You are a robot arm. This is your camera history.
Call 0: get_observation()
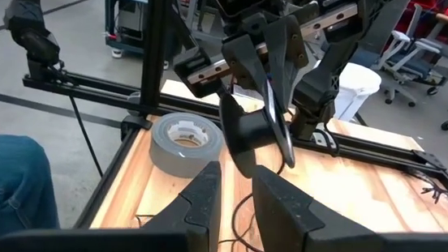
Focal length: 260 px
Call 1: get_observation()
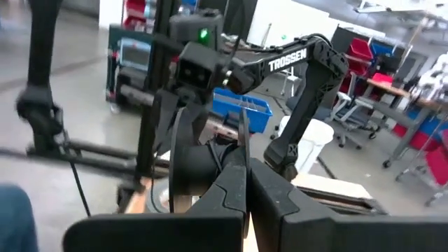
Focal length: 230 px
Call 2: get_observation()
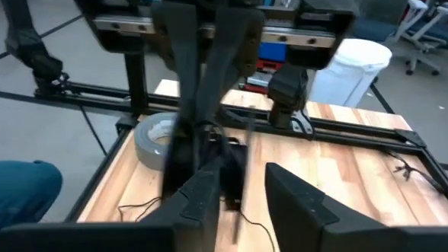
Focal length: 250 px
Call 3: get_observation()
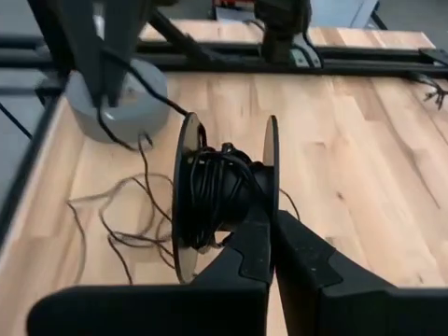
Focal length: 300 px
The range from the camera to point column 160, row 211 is 38 centimetres.
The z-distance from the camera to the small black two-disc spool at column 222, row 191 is 13 centimetres.
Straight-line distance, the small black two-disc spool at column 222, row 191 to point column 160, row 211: 26 centimetres.
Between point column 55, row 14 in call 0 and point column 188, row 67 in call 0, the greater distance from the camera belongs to point column 55, row 14 in call 0.
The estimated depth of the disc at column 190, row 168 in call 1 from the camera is 12 centimetres.
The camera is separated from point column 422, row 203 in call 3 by 40 centimetres.
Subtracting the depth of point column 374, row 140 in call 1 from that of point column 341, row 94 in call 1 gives -125 centimetres.
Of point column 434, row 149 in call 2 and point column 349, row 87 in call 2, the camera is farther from point column 434, row 149 in call 2.
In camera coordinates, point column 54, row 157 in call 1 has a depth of 55 centimetres.
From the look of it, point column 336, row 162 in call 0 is 62 centimetres from the camera.
